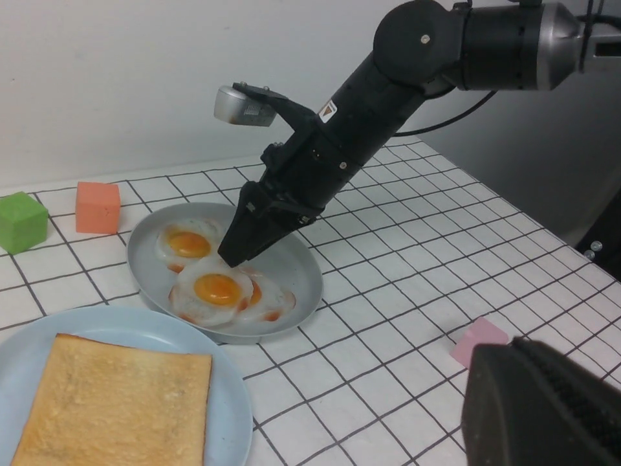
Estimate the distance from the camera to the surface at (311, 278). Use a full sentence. The camera sees the surface at (311, 278) at a depth of 622 mm.
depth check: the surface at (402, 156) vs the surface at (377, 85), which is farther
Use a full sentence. Comparing how far the surface at (402, 156) and the surface at (377, 85) are from the camera, the farther is the surface at (402, 156).
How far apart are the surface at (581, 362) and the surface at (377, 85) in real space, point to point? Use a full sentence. The Euclidean distance from the surface at (581, 362) to the surface at (377, 85) measures 426 mm.
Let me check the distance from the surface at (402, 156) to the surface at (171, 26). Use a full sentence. The surface at (402, 156) and the surface at (171, 26) sit about 549 mm from each other.
